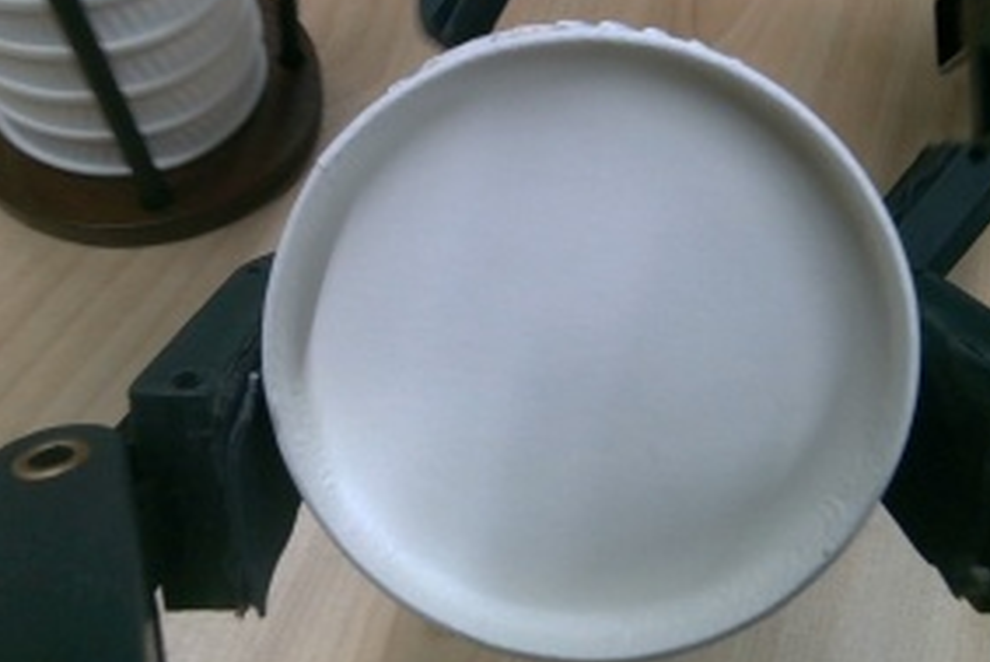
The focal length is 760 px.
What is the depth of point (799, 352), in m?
0.073
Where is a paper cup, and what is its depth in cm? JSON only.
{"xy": [589, 355], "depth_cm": 7.4}
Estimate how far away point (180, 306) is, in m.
0.207
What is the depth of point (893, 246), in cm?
6.9
